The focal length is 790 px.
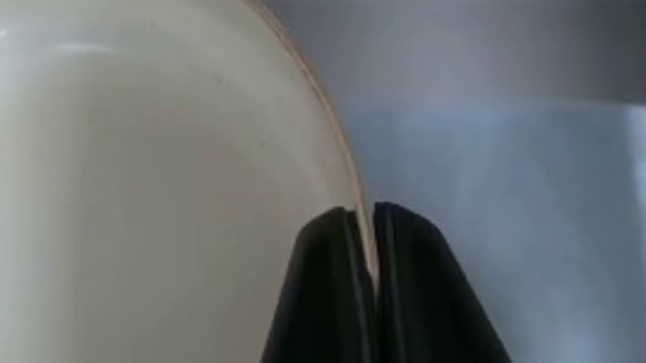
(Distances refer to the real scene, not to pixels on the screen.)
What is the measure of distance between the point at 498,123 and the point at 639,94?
176 millimetres

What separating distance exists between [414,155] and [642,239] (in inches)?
10.43

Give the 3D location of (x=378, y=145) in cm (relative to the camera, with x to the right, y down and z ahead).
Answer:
(6.4, -4.1, 92.5)

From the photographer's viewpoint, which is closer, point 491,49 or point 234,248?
point 234,248

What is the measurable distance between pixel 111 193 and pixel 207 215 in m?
0.025

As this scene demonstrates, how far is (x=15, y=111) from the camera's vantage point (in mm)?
185

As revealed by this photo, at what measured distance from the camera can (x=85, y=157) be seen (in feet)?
0.596

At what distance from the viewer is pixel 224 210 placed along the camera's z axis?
0.558 ft

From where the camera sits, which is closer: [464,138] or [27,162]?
[27,162]

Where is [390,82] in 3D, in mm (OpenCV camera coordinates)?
(68, -99, 812)

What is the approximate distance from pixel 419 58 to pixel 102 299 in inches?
26.10

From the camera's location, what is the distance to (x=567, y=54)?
2.536 ft

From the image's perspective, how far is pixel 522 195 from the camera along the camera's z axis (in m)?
0.881

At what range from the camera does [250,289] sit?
167 millimetres

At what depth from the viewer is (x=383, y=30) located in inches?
32.18

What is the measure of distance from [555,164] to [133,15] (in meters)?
0.767

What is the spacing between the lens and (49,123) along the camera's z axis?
183mm

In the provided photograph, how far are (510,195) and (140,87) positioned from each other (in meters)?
0.751

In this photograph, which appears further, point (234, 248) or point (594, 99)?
point (594, 99)

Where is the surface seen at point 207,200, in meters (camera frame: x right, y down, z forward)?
(-0.025, 0.004, 0.172)

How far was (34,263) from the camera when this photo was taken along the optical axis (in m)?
0.183
